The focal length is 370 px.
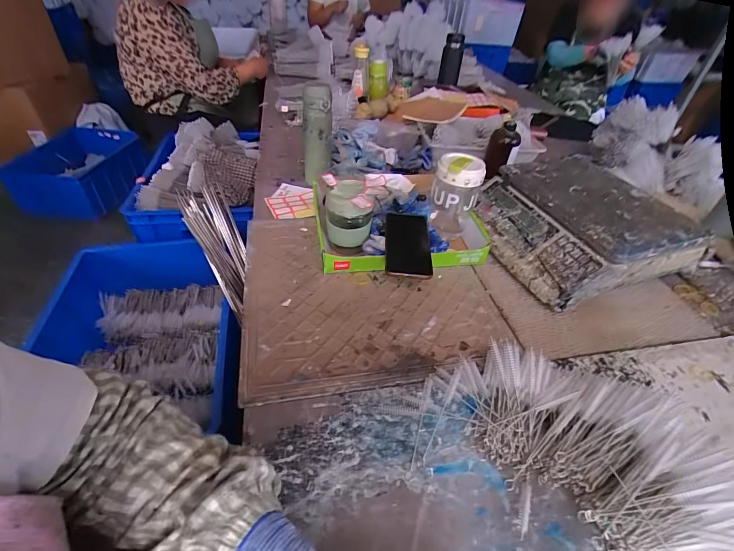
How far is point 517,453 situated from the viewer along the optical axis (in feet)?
1.349

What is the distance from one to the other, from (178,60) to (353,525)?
141.9 centimetres

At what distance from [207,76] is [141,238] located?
0.645 metres

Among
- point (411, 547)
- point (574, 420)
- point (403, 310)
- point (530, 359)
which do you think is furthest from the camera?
point (403, 310)

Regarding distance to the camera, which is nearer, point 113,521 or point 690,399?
point 113,521

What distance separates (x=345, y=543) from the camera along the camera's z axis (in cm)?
35.1

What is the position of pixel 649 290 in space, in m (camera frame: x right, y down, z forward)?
(0.487, 0.027, 0.637)

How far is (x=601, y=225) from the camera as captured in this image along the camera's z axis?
1.920 feet

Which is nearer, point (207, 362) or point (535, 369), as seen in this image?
point (535, 369)

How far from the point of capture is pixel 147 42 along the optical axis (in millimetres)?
1178

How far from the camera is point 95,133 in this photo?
1965 millimetres

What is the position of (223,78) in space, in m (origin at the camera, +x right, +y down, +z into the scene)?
(-0.506, -0.692, 1.299)

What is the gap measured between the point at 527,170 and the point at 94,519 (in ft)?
2.593

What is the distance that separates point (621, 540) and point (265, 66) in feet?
5.503

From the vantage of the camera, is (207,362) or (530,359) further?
(207,362)

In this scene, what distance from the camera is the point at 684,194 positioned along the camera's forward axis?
2.878 ft

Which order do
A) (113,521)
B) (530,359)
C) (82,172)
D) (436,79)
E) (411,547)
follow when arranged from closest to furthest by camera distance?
(113,521) → (411,547) → (530,359) → (436,79) → (82,172)

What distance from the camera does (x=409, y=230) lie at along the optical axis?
2.151 ft

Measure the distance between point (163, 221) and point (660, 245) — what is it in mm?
1093

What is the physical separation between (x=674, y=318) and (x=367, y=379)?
0.513 m

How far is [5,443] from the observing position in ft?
0.704

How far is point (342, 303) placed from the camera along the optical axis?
583mm

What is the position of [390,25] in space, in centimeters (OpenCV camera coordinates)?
(10.3, -111.1, 164.0)
